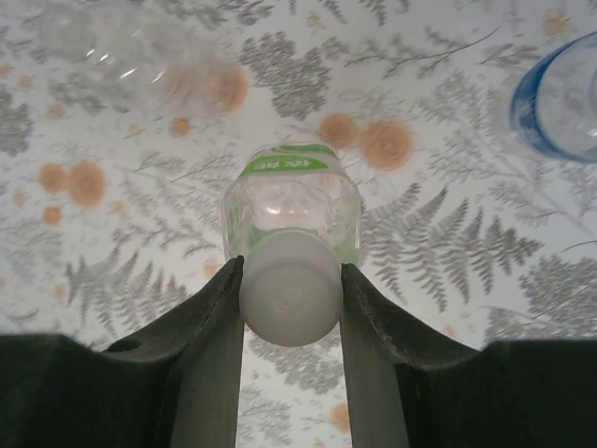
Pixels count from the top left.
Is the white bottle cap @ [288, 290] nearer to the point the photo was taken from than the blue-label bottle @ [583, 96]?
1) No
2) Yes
2) Yes

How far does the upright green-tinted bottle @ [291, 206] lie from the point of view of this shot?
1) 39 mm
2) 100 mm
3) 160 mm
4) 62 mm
3) 160 mm

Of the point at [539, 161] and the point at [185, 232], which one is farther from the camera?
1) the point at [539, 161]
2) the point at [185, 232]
2) the point at [185, 232]

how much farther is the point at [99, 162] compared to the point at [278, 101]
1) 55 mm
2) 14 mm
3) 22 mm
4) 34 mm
1) 55 mm

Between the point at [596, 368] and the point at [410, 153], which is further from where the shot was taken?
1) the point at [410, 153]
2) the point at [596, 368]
1) the point at [410, 153]

